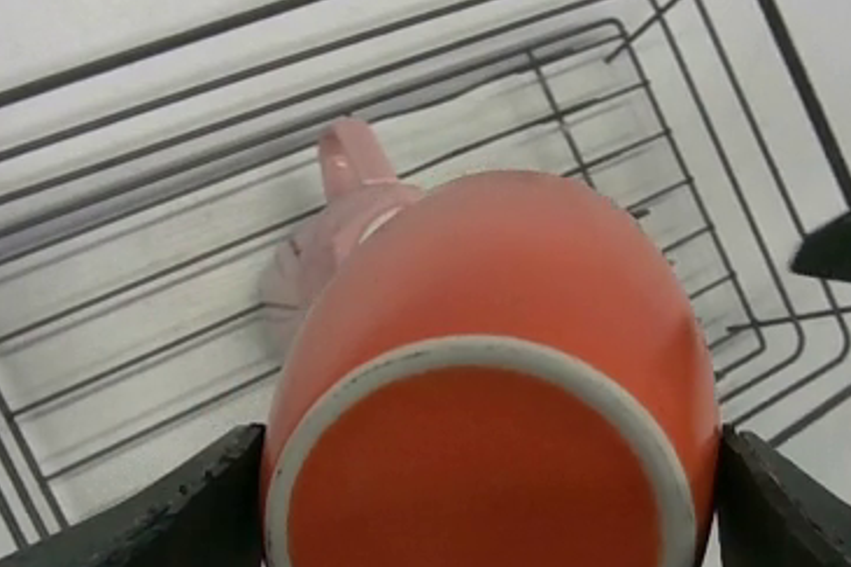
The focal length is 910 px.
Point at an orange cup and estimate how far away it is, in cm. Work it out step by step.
Pixel: (493, 425)
Edge pixels: (264, 451), (714, 451)
Size in pixels = 714 - 264 = 450 px
Actual size ≈ 6.3 cm
Depth = focal length * actual size / size in pixels = 910 * 6.3 / 450 = 12.7 cm
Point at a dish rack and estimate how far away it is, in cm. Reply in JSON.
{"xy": [47, 250], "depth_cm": 41.0}
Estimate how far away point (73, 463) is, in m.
0.402
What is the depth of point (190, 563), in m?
0.110
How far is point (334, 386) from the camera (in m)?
0.118
